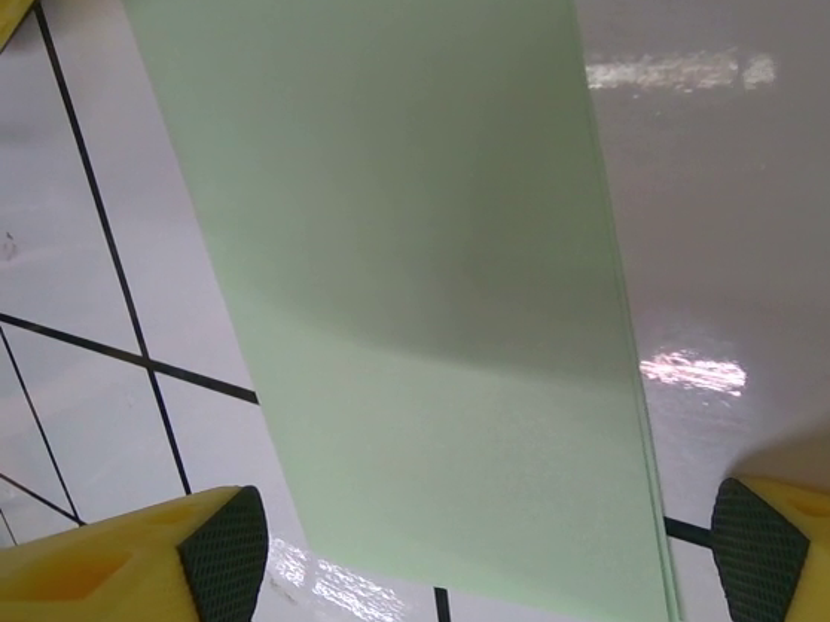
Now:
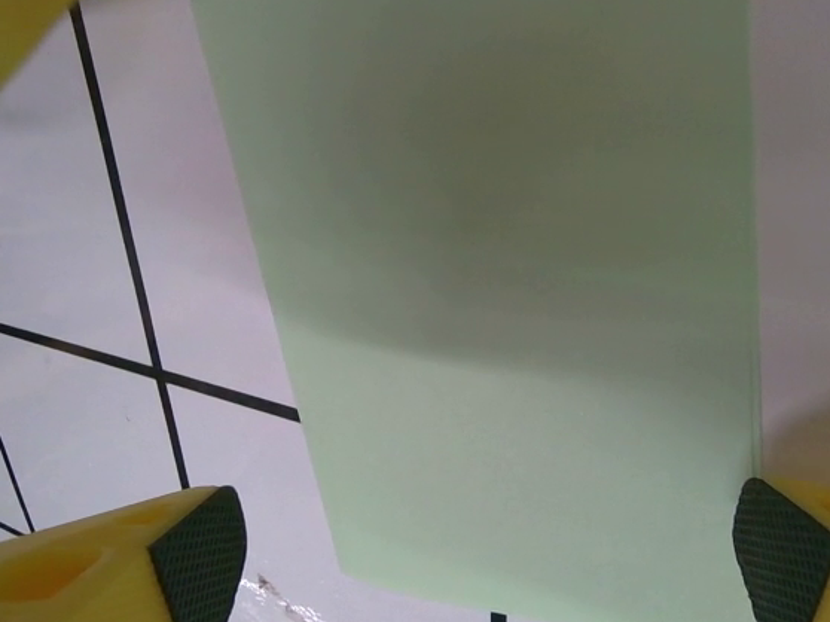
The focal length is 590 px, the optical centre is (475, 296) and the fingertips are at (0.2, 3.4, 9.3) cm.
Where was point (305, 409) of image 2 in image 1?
[263, 393]
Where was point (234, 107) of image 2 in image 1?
[175, 115]
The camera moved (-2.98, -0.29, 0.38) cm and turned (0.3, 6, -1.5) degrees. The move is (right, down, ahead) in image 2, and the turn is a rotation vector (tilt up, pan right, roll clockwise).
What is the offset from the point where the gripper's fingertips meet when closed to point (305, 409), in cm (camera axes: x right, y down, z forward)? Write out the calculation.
Same point in image 1: (263, 393)
Lens distortion: small
Without the rotation = (263, 393) rotated by (-0.3, -6, 1.5) degrees = (187, 394)
Disparity in x = 187 - 305 = -118 px
Pixels from centre = 187 - 475 = -288 px
Depth = (focal length * move right - pixels from centre * move ahead) / disparity = (590 * (-2.98) - (-288) * 0.38) / (-118) = (-1758.2 - (-109.44)) / (-118) = -1648.76 / (-118) = 14.0 cm
Right of the camera = (x - centre x) * depth / focal length = (305 - 475) * 14.0 / 590 = -4.0 cm
Down from the camera = (y - centre y) * depth / focal length = (409 - 296) * 14.0 / 590 = 2.7 cm
From the fingertips = (right, down, depth) - fingertips = (-4.0, 2.7, 14.0) - (0.2, 3.4, 9.3) = (-4.2, -0.7, 4.7) cm
Between the fingers? no
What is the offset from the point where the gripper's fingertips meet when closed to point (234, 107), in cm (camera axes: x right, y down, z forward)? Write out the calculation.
Same point in image 1: (175, 115)
Lens distortion: small
Without the rotation = (175, 115) rotated by (-0.3, -6, 1.5) degrees = (98, 98)
Disparity in x = 98 - 234 = -136 px
Pixels from centre = 98 - 475 = -377 px
Depth = (focal length * move right - pixels from centre * move ahead) / disparity = (590 * (-2.98) - (-377) * 0.38) / (-136) = (-1758.2 - (-143.26)) / (-136) = -1614.94 / (-136) = 11.9 cm
Right of the camera = (x - centre x) * depth / focal length = (234 - 475) * 11.9 / 590 = -4.9 cm
Down from the camera = (y - centre y) * depth / focal length = (107 - 296) * 11.9 / 590 = -3.8 cm
From the fingertips = (right, down, depth) - fingertips = (-4.9, -3.8, 11.9) - (0.2, 3.4, 9.3) = (-5.1, -7.2, 2.6) cm
Between the fingers? no
